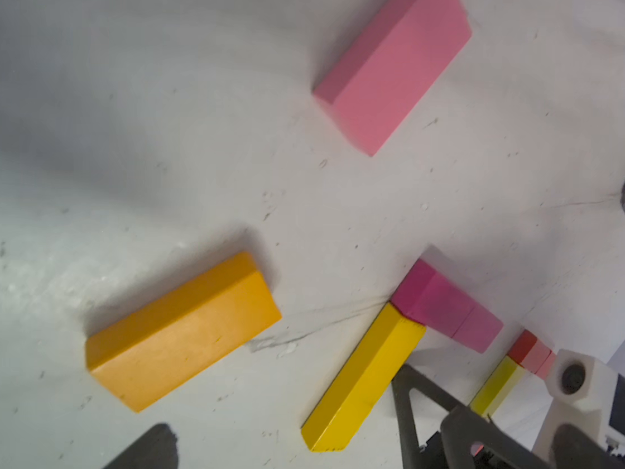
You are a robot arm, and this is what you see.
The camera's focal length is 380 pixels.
To face the pink block at pixel (x=408, y=45) head-on, the hand should translate 14 mm to the right and 83 mm up.
From the end effector fingertips to the long yellow block at pixel (x=508, y=373) it is 298 mm.
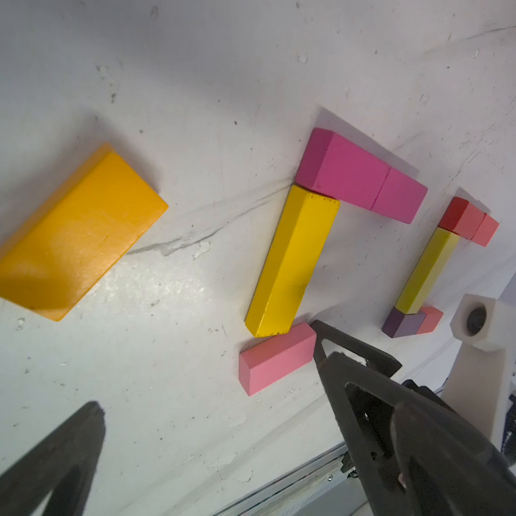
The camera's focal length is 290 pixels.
To face the long yellow bar at pixel (x=311, y=210) head-on, the hand should translate 33 mm to the right and 36 mm up.
From the end effector fingertips to the purple block at pixel (x=402, y=325) it is 269 mm.
